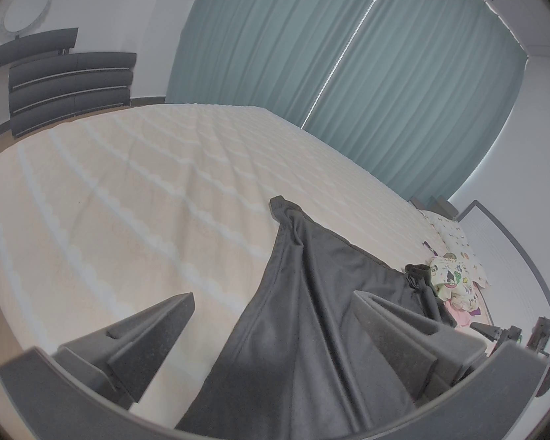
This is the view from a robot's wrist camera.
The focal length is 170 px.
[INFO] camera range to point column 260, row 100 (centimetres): 137.2
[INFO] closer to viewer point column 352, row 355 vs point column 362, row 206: point column 352, row 355
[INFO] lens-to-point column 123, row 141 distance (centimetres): 24.0
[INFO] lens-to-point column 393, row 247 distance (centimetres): 43.7
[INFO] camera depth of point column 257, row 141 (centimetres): 52.0
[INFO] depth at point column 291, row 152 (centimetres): 58.7
